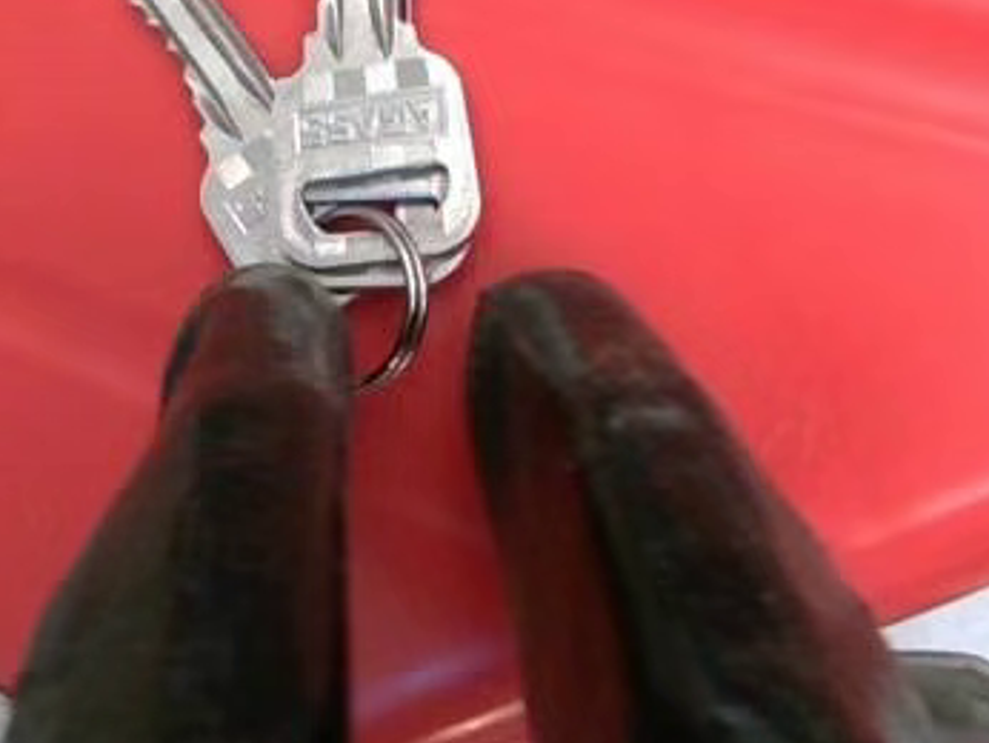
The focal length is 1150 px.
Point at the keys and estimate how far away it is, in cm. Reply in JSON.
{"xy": [330, 121], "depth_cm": 11.5}
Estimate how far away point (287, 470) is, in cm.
6.5
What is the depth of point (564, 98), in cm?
11.4
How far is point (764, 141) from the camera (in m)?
0.11
